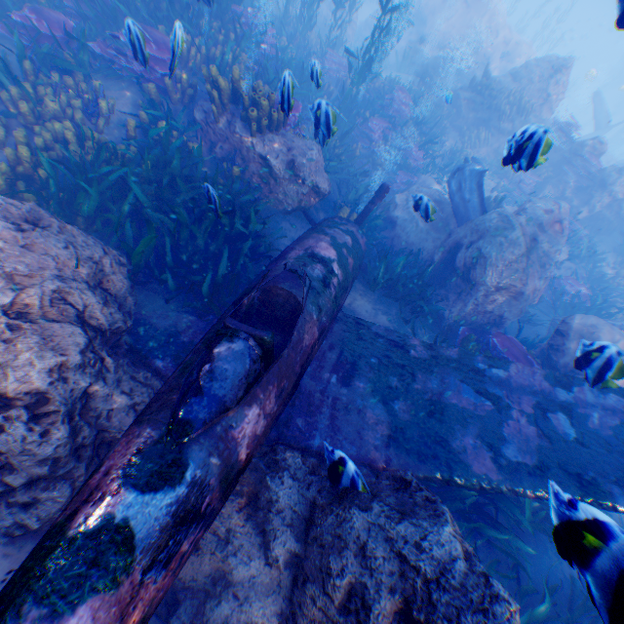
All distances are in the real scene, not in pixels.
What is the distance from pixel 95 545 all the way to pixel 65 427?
54.8 inches

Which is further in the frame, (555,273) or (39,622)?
(555,273)

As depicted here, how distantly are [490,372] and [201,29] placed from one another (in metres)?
10.3

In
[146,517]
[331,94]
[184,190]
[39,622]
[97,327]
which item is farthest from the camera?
[331,94]

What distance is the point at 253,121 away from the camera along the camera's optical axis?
6.22 meters

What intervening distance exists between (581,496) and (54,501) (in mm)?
5620

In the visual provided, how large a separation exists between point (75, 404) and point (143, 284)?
2.35 m

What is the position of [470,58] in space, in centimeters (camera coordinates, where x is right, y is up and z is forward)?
(975, 1557, 1920)

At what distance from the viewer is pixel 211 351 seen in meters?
3.25

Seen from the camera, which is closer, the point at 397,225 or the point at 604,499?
the point at 604,499

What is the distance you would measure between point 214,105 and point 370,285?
15.7 ft

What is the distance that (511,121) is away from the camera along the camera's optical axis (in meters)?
13.5

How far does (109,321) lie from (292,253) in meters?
2.55

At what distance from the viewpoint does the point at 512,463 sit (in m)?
4.04

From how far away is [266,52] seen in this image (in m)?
9.65

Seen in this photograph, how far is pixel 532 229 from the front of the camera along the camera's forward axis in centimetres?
842

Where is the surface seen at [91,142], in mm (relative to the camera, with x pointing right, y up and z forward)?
(-3785, 2899, 5348)

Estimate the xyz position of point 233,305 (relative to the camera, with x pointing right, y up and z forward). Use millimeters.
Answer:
(-945, 76, 3756)

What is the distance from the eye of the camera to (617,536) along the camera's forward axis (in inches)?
46.7

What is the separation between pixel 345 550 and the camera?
2.43 m

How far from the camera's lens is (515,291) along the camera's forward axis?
7289 mm

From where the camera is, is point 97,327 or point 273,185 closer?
point 97,327

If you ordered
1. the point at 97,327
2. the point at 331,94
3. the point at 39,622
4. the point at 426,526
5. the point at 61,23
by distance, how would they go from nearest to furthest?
the point at 39,622 < the point at 426,526 < the point at 97,327 < the point at 61,23 < the point at 331,94
